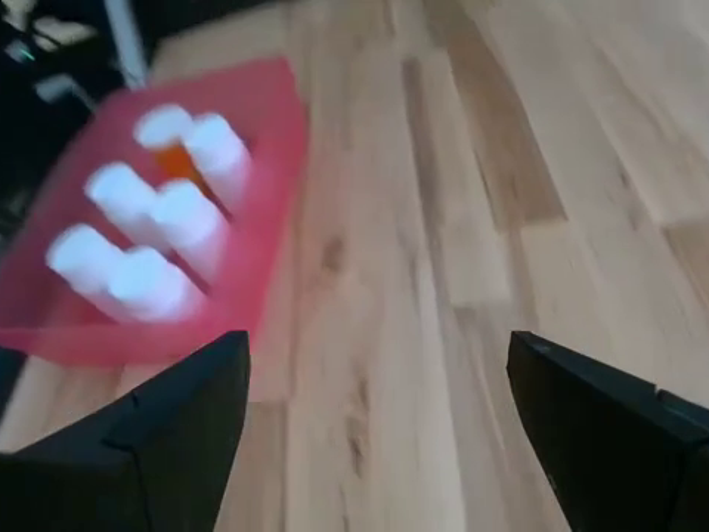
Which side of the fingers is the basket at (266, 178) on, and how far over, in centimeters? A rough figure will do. Approximately 6 cm to the left.
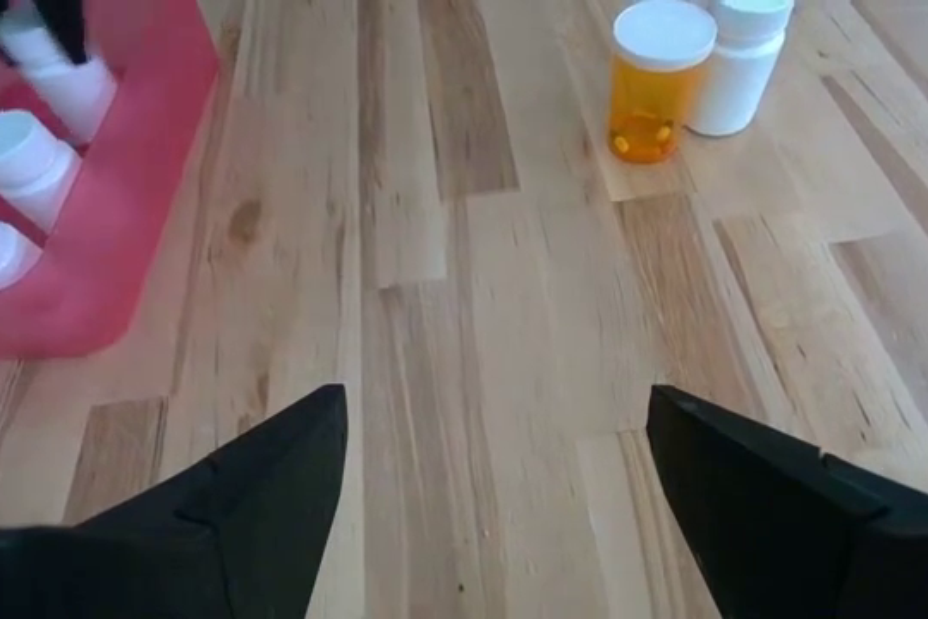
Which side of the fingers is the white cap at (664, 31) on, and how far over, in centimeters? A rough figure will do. Approximately 9 cm to the right.
